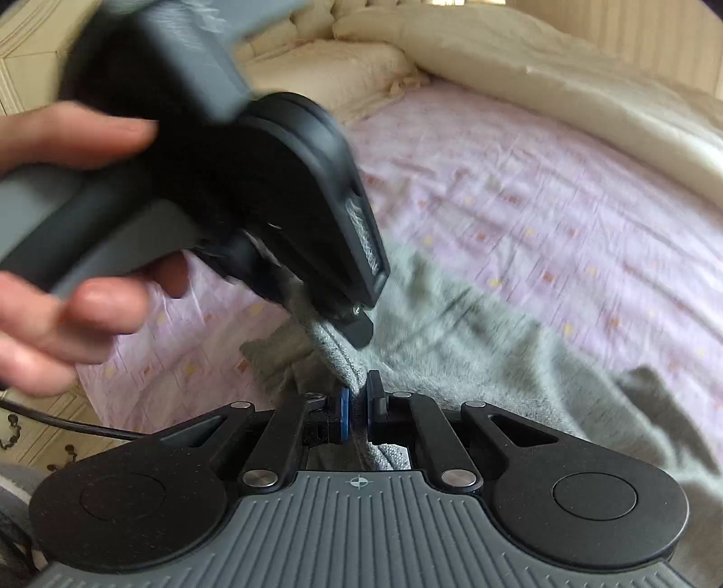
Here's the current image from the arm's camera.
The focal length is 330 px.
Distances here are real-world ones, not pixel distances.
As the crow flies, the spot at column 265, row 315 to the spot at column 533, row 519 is thirty centimetres.
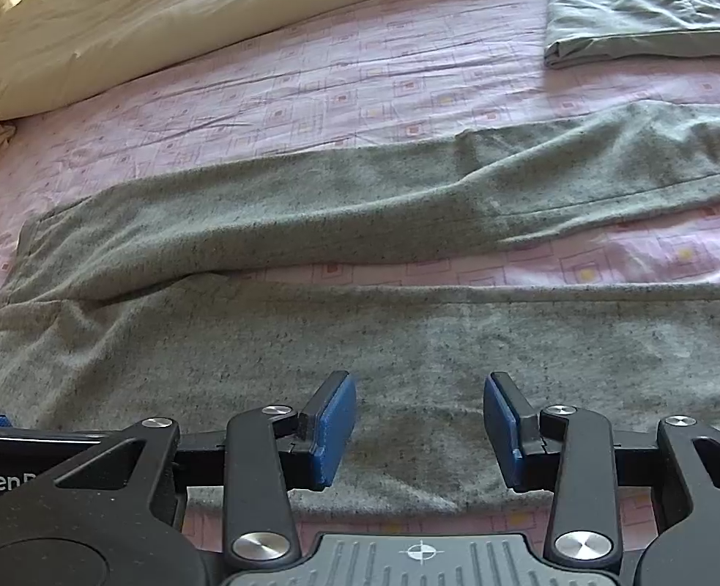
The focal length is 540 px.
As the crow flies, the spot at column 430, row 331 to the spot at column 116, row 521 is thirty-four centimetres.
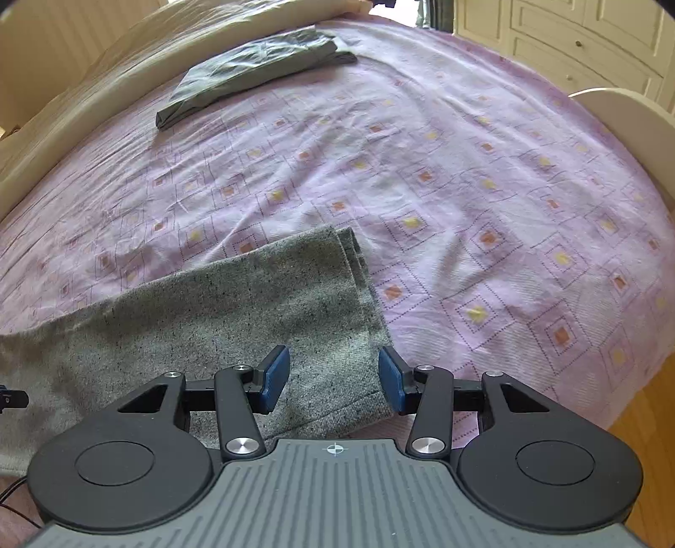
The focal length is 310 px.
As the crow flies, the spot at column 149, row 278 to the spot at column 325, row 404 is twenty centimetres.
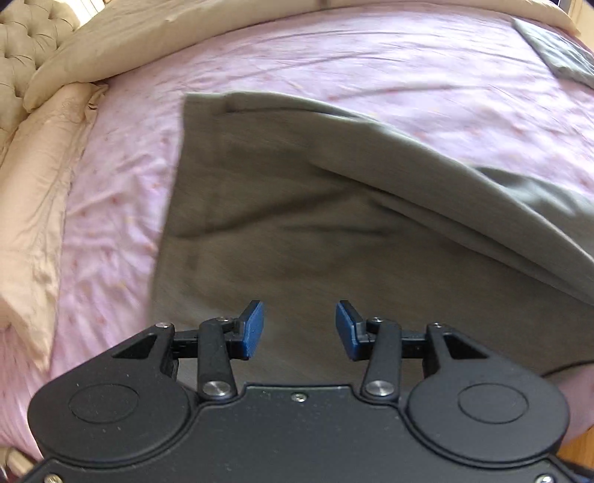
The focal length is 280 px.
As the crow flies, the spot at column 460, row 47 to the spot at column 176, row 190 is fifty-two centimetres.
